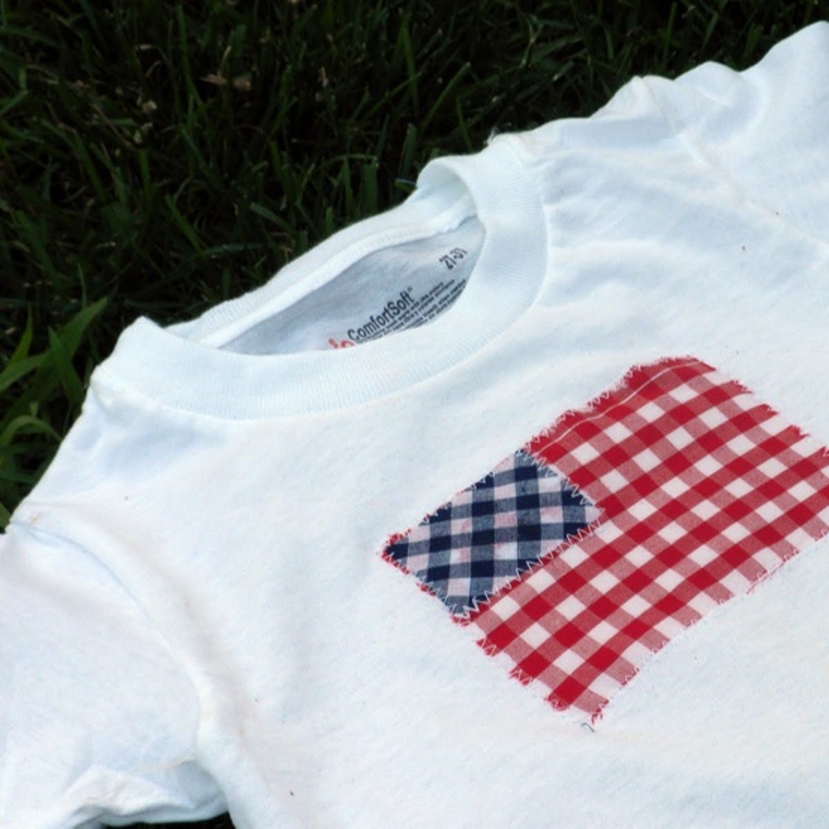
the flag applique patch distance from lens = 70.9 cm
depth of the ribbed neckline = 72.9 cm
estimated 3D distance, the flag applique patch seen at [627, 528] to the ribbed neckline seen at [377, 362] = 10.0 cm
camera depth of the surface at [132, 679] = 68.0 cm
